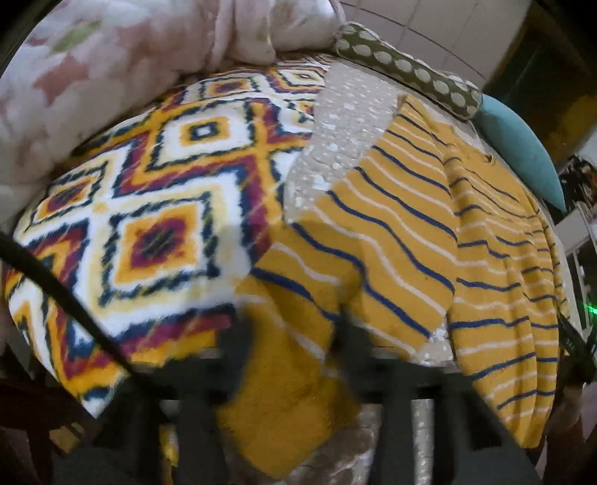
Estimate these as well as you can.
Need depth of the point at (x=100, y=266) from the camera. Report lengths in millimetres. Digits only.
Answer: 103
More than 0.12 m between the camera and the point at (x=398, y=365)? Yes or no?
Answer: No
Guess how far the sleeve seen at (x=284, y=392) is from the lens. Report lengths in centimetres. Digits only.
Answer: 9.0
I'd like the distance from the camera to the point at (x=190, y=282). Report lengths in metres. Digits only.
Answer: 0.120
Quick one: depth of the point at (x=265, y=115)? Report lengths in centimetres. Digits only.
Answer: 21.0
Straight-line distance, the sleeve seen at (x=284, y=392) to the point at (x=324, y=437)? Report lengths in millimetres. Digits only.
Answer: 34
